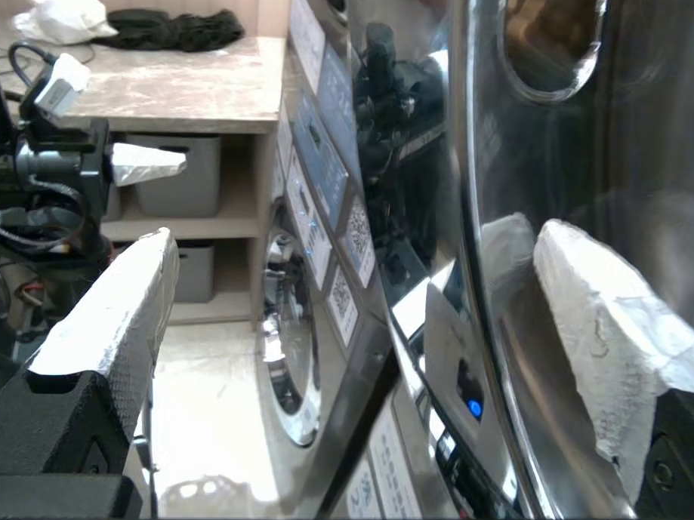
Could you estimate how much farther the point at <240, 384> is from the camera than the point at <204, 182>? about 0.21 metres
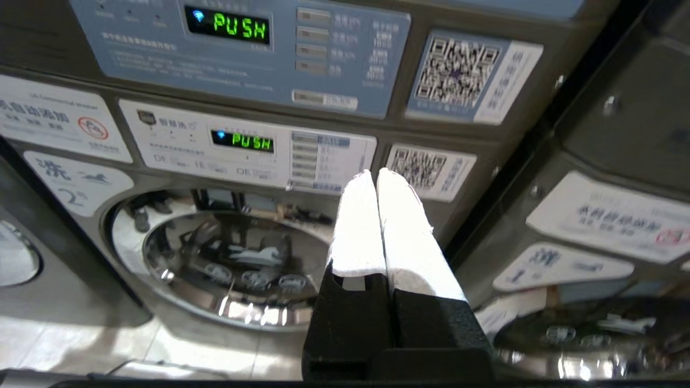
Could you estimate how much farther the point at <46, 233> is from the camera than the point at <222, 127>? about 0.30 metres
